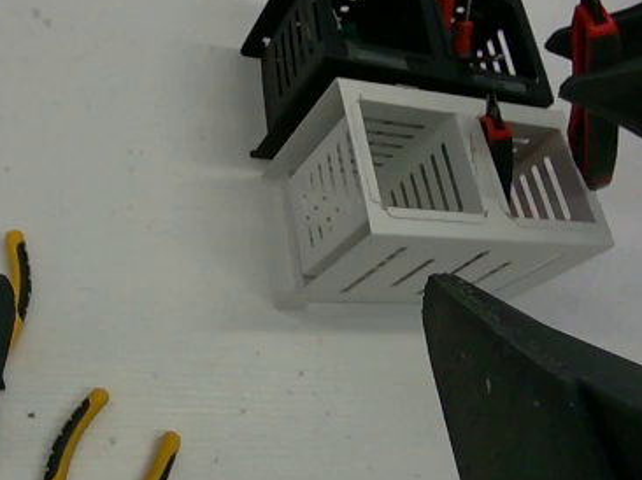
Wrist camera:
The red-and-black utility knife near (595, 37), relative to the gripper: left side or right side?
Right.
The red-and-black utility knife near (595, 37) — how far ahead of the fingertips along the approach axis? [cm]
20.2cm.
